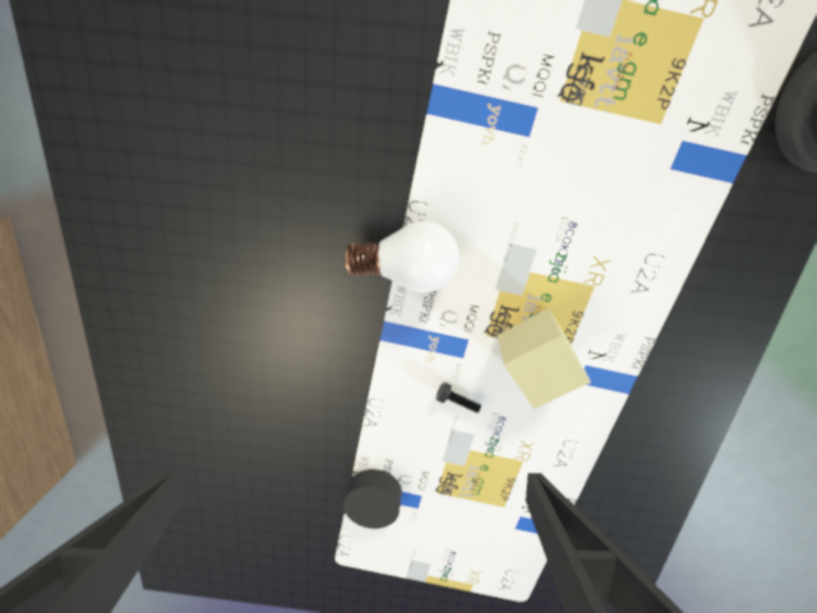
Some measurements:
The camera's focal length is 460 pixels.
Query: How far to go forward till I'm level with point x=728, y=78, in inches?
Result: 9.7 inches
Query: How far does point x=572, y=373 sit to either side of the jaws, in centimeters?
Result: right: 14.2 centimeters
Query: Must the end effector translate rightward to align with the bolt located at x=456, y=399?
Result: yes
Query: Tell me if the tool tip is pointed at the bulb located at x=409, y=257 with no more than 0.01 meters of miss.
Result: no
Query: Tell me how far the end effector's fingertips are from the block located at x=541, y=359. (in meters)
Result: 0.274 meters
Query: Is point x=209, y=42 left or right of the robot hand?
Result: left
